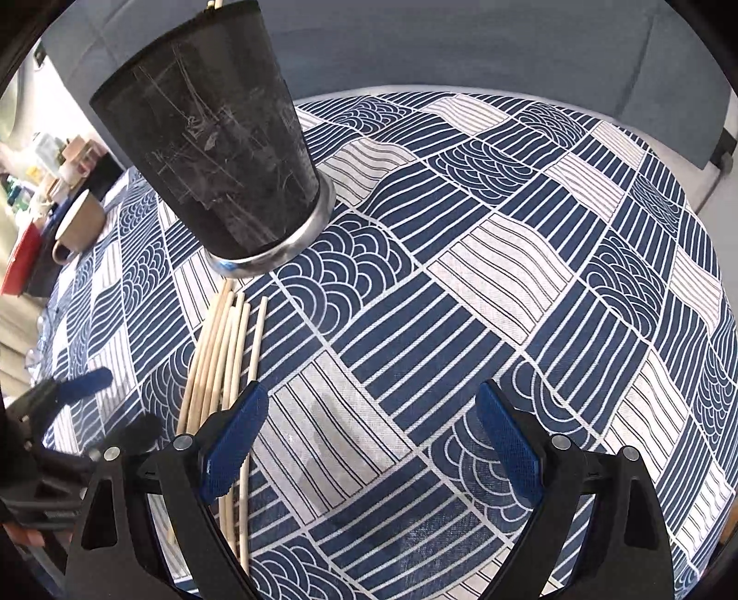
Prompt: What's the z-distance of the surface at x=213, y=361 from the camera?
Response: around 6.3 in

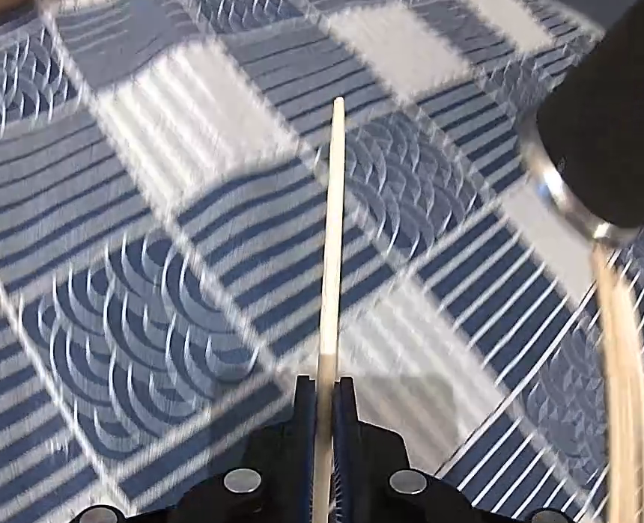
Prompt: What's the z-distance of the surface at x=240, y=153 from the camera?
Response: around 7.8 in

